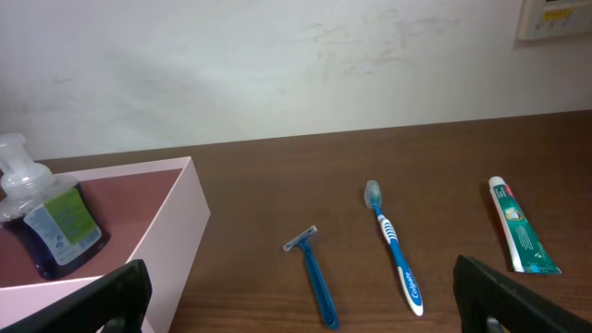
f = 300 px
Aligning the TCP with the bottle seen at <46, 216> requires a shift to the left.
Measured along the approach axis, the fingertips are short of the toothpaste tube seen at <531, 259> by 14.4 centimetres.
The side-to-side move that centers the gripper on the blue razor seen at <301, 240> is 0.8 centimetres right.
